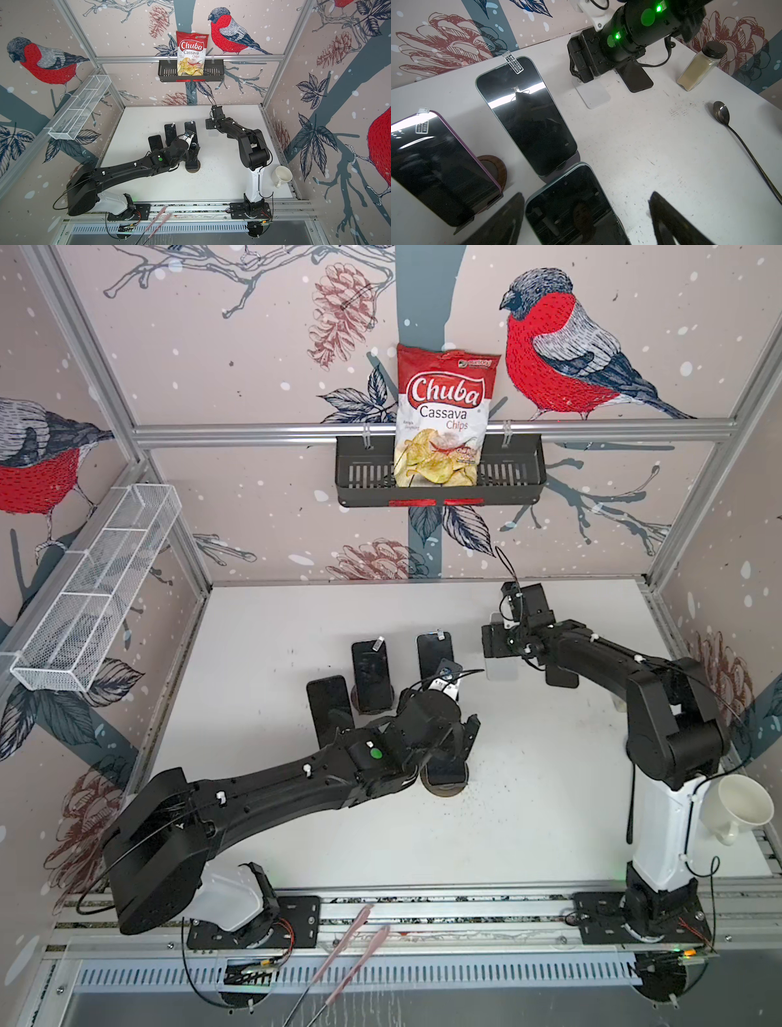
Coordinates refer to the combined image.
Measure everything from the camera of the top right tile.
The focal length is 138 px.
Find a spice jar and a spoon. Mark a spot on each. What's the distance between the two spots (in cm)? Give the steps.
Spice jar: at (699, 66), depth ≈ 32.0 cm
Spoon: at (729, 125), depth ≈ 32.4 cm
Offset across the image ≈ 15.0 cm
Depth offset = 32.4 − 32.0 = 0.4 cm
Distance = √(offset across the image² + depth offset²) = √(15.0² + 0.4²) = 15.0 cm
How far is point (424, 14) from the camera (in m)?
0.332
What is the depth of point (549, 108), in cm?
19.3
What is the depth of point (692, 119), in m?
0.330
